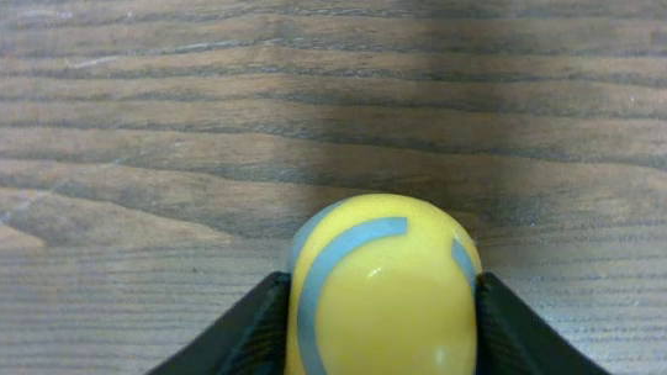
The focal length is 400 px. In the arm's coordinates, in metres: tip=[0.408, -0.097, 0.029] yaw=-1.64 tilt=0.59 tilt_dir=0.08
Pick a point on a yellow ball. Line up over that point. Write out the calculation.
Yellow ball: pixel (387, 265)
Spot straight below the gripper: (372, 296)
Offset right in the picture ~ 0.004 m
Offset up in the picture ~ 0.009 m
Picture right, in the arm's axes = (cos(yaw), sin(yaw)) = (cos(-1.64), sin(-1.64)) = (-0.069, -0.998)
Picture up, in the arm's axes = (-sin(yaw), cos(yaw)) = (0.998, -0.069)
Move = offset right * picture right + offset up * picture up = 0.004 * (-0.069, -0.998) + 0.009 * (0.998, -0.069) = (0.009, -0.005) m
Goal = tip + move = (0.408, -0.097) + (0.009, -0.005) = (0.417, -0.102) m
Distance to move = sqrt(0.009**2 + (-0.005)**2) = 0.010 m
Lined up to begin with (within 0.02 m)? 0.010 < 0.02, so yes
